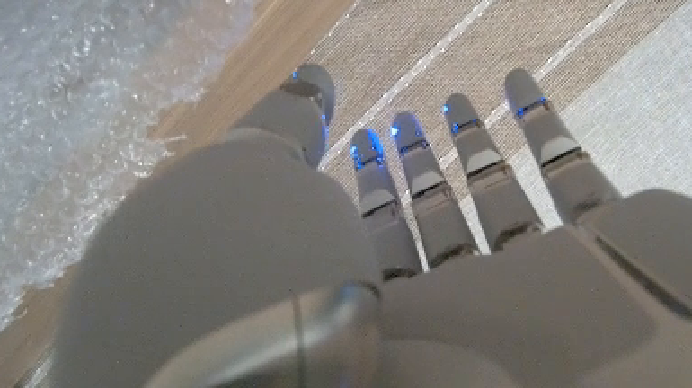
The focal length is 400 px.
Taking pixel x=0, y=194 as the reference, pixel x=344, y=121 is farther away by 10.2 inches.
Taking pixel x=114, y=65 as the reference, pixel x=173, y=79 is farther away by 2.2 inches.
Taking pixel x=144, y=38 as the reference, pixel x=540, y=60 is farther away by 8.5 inches.
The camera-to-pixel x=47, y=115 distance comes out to 9.2 inches.
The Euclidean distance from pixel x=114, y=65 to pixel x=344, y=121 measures 11.9 inches.
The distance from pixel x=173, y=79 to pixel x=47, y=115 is 3.3 inches.
